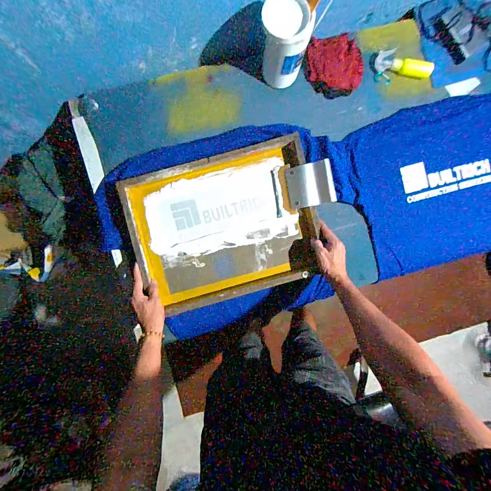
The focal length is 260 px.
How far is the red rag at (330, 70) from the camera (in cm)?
67.4
